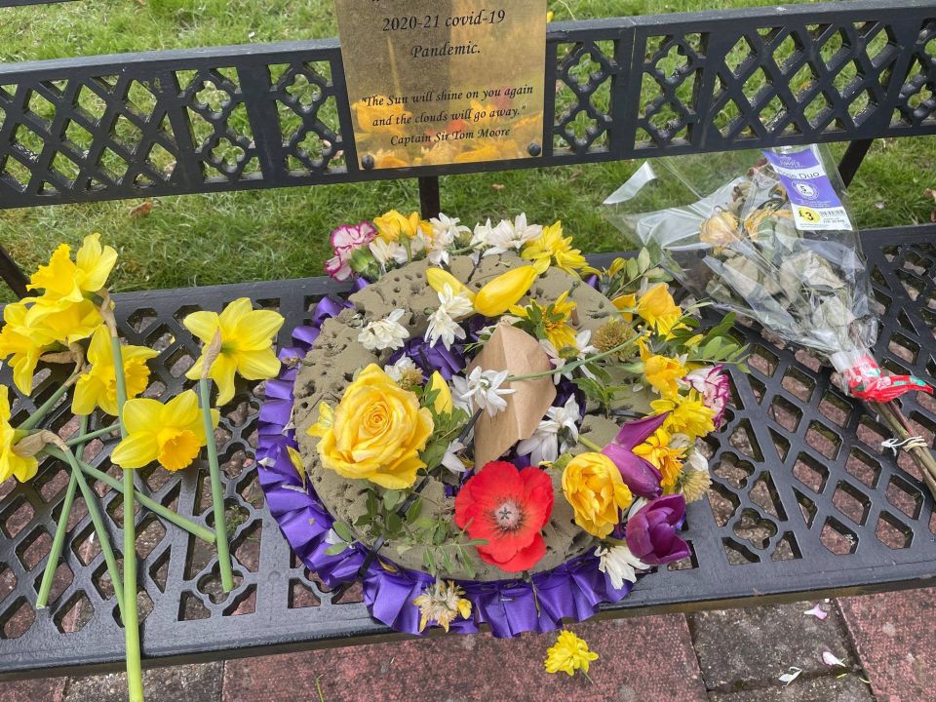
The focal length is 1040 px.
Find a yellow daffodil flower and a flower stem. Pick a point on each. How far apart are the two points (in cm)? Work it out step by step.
Yellow daffodil flower: pixel (162, 432), depth ≈ 81.3 cm
Flower stem: pixel (215, 488), depth ≈ 83.2 cm
Offset in the image plane ≈ 6.0 cm
Depth offset = 83.2 − 81.3 = 1.9 cm
Total distance = √(offset in the image plane² + depth offset²) = √(6.0² + 1.9²) = 6.3 cm
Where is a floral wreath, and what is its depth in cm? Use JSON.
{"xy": [491, 425], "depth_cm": 75.1}
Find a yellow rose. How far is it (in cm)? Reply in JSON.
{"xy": [374, 432], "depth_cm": 67.3}
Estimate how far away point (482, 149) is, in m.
0.95
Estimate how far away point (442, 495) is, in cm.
75.3
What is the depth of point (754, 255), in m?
0.94
